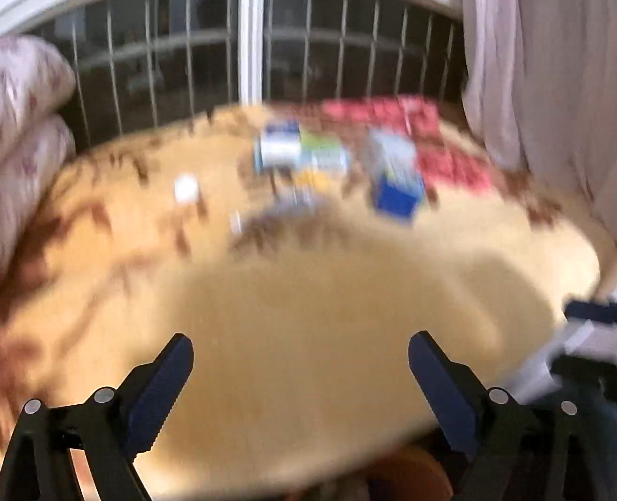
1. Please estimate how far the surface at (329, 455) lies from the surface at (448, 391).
Approximately 12.0 centimetres
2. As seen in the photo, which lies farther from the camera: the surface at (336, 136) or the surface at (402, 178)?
The surface at (336, 136)
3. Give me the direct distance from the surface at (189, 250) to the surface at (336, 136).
Approximately 40.5 centimetres
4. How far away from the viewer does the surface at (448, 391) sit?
Approximately 7.5 centimetres
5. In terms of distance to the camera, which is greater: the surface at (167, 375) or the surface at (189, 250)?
The surface at (189, 250)
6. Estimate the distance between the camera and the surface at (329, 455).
Approximately 15.1 centimetres
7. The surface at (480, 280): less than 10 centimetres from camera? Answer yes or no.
No
